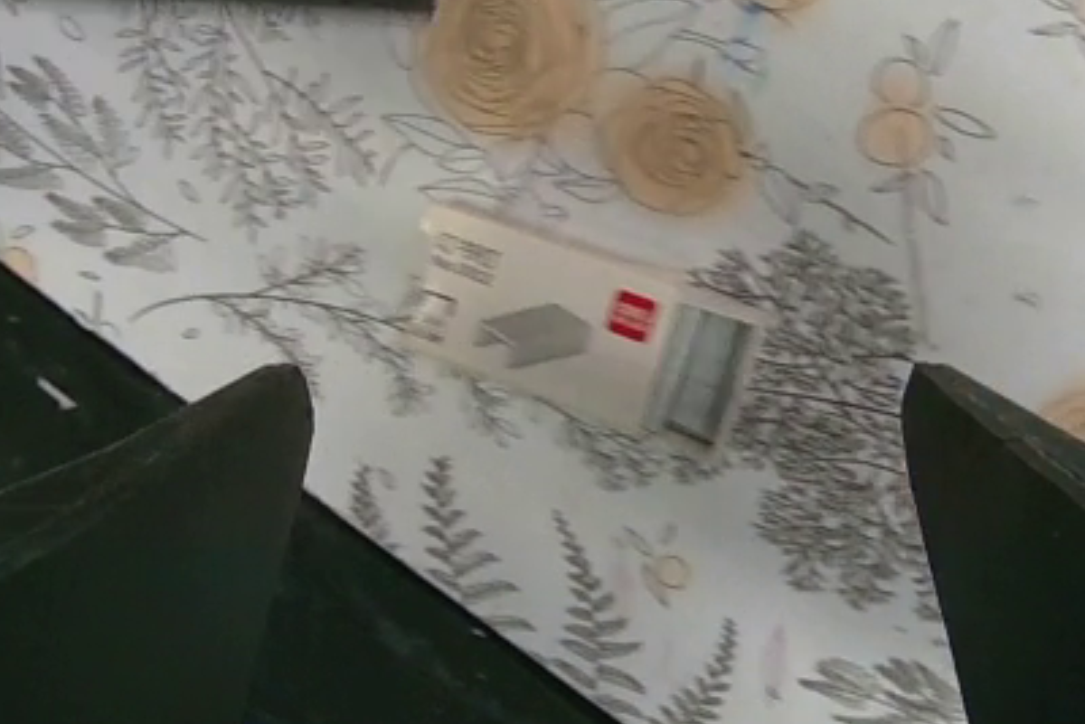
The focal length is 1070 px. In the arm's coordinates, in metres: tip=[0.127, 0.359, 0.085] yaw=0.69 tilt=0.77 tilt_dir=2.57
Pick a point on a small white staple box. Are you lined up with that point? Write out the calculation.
Small white staple box: pixel (617, 340)
Where the gripper would land if lowered straight down: (705, 302)
Error right in the image ≈ -0.019 m
Error up in the image ≈ -0.009 m
Image right, in the arm's axes = (cos(yaw), sin(yaw)) = (cos(0.69), sin(0.69)) = (0.771, 0.637)
Image up, in the arm's axes = (-sin(yaw), cos(yaw)) = (-0.637, 0.771)
Move = error right × image right + error up × image up = -0.019 × (0.771, 0.637) + (-0.009) × (-0.637, 0.771) = (-0.009, -0.019) m
Target = tip + move = (0.127, 0.359) + (-0.009, -0.019) = (0.118, 0.340) m
Length of the move = √((-0.009)² + (-0.019)²) = 0.021 m
Lined up (within 0.02 m)? 0.021 ≥ 0.02, so no
